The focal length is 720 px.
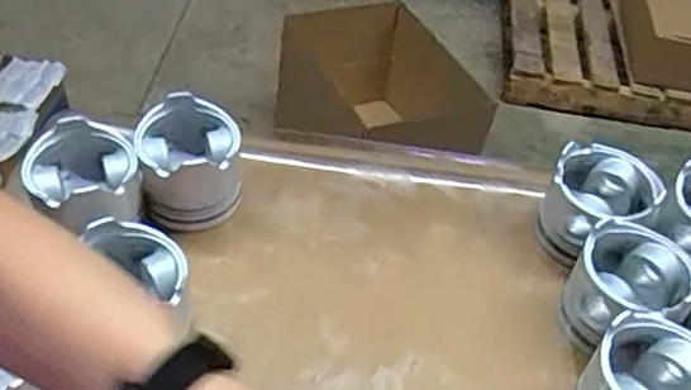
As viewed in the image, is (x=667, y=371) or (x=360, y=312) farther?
(x=360, y=312)

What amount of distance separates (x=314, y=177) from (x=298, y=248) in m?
0.10

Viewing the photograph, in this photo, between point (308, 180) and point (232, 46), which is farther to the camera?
point (232, 46)

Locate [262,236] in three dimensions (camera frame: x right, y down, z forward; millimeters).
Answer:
(-75, 37, 656)

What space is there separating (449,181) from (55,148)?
0.37 meters

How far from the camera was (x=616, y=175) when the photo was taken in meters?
0.67

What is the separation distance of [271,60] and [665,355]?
1.80m

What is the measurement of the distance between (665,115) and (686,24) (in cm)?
26.4

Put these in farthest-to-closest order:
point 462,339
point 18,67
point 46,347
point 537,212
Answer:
point 18,67 > point 537,212 > point 462,339 > point 46,347

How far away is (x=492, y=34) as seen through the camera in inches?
92.42

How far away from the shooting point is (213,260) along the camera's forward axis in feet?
2.12

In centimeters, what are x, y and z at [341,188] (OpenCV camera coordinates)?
(-0.4, -0.7, 71.3)

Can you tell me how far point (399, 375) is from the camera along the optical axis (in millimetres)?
583

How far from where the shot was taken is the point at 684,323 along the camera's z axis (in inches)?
21.50

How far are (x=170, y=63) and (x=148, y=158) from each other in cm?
179.2

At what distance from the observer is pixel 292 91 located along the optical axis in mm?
1753

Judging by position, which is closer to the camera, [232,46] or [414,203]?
[414,203]

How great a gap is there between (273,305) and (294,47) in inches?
47.14

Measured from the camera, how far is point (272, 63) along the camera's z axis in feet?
7.11

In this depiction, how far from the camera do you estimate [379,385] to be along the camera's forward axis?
0.58 metres

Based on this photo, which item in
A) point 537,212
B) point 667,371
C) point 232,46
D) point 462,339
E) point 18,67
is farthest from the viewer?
point 232,46

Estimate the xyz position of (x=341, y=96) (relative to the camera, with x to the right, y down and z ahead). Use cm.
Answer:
(-1.0, -22.8, 167.7)

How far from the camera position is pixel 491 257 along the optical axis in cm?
67.5
